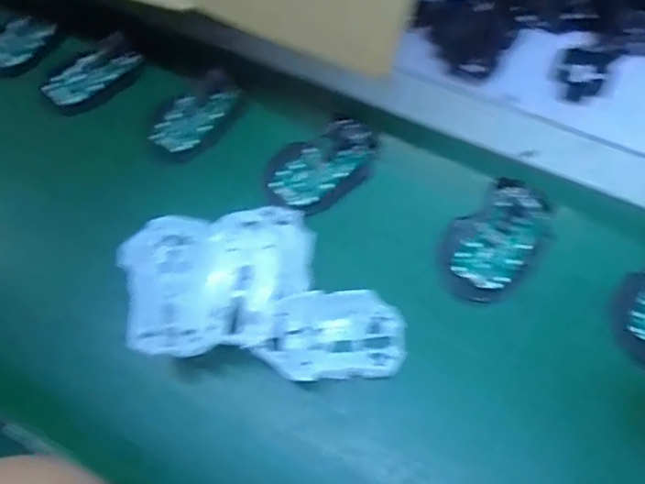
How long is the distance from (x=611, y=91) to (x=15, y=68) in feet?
2.011

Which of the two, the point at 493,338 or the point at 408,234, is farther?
the point at 408,234

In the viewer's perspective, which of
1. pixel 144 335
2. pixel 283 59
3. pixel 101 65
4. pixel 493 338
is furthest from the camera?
pixel 101 65

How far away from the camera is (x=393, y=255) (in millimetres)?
519

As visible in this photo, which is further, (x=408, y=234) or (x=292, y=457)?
(x=408, y=234)

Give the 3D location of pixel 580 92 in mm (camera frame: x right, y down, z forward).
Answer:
(256, -148, 531)

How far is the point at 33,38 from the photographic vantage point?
56.5 cm

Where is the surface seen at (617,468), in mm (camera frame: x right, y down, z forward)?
(226, 174, 410)

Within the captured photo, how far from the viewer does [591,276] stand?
438 millimetres

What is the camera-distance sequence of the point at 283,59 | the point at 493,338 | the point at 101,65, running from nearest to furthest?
the point at 493,338 → the point at 283,59 → the point at 101,65

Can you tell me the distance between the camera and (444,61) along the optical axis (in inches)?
21.13

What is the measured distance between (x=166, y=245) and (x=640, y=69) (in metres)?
0.485

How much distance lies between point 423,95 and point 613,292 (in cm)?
24.7

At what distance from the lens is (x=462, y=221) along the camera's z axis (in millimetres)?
471

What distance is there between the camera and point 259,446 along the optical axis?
0.414m

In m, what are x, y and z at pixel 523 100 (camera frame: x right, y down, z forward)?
(0.199, -0.140, 0.529)

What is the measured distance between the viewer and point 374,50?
1.144 ft

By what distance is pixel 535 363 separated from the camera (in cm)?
42.8

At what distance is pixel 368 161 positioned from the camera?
50.3 centimetres

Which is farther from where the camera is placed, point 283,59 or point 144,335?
point 283,59

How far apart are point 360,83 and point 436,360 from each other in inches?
10.41

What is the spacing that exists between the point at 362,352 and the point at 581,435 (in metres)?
0.181

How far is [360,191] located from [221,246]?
6.21 inches
